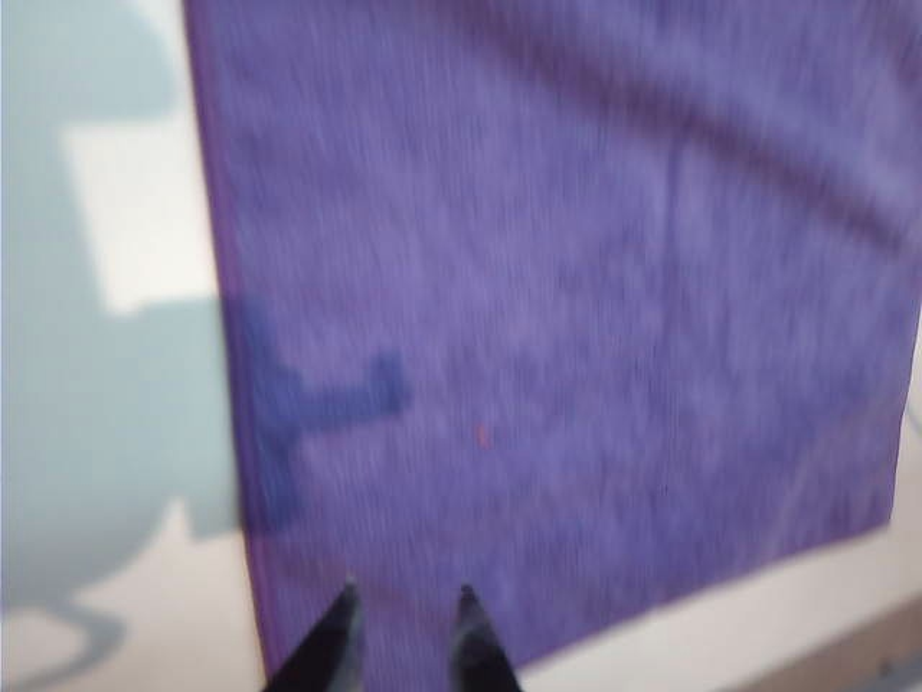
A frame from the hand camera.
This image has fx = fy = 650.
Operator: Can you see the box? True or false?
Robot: False.
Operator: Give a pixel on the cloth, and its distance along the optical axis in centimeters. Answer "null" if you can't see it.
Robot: x=576, y=287, 21 cm
